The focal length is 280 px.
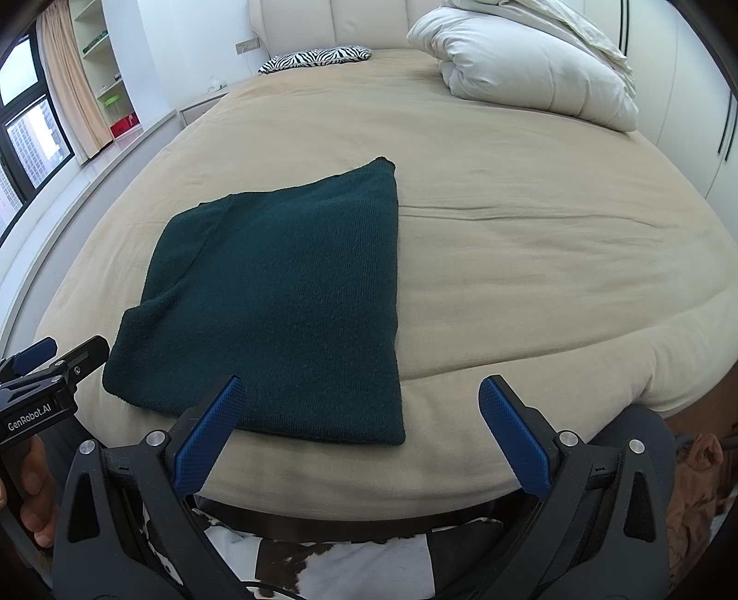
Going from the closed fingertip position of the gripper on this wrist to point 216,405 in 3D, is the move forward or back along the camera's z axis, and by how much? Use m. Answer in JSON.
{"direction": "back", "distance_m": 0.044}

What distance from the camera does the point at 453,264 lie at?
0.24m

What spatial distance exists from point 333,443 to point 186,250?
235 millimetres

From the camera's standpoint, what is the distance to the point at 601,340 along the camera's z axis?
0.618 feet

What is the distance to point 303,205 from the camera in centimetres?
27.2

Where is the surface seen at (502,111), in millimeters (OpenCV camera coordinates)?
(303, -415, 476)

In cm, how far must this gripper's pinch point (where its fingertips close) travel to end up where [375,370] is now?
5.3

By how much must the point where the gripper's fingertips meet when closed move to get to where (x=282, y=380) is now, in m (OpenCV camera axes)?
(-0.056, 0.016, 0.051)

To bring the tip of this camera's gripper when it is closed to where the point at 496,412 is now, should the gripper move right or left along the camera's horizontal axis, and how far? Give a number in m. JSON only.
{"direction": "right", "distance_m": 0.049}

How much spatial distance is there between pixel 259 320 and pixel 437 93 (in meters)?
0.72

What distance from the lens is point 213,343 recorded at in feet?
0.65

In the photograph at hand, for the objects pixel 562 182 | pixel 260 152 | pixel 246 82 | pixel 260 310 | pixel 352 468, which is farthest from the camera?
pixel 246 82

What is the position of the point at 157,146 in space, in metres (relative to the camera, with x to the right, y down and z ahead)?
(-1.225, -0.916, 1.178)

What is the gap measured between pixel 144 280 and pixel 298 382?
25.1 centimetres

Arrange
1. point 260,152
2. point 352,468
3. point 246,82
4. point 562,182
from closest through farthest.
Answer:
point 352,468, point 562,182, point 260,152, point 246,82

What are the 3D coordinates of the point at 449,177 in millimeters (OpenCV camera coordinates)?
(108, -158, 330)

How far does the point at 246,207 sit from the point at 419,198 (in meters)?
0.19

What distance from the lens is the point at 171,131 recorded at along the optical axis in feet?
4.17

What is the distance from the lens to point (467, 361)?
0.633 feet

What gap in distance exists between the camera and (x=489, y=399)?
0.10 meters

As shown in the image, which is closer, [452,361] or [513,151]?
[452,361]

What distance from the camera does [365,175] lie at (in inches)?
12.43

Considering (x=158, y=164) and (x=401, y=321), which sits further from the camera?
(x=158, y=164)

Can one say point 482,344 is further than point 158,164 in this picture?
No

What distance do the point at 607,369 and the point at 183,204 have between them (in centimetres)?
54.9

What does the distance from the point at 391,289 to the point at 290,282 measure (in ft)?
0.26

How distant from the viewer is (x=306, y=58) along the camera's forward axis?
1.03 m
